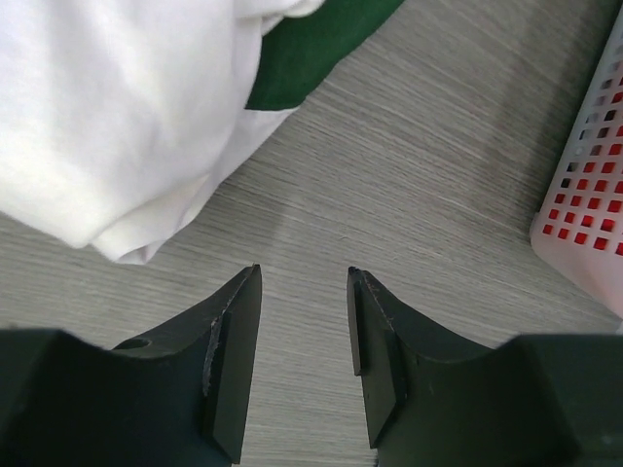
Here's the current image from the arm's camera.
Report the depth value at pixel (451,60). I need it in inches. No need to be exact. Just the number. 9
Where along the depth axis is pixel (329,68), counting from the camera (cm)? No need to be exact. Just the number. 18
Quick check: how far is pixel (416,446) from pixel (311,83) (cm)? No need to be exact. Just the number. 15
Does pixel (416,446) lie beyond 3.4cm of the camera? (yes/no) yes
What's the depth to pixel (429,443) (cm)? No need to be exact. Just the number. 6
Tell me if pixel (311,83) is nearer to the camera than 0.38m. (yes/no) yes
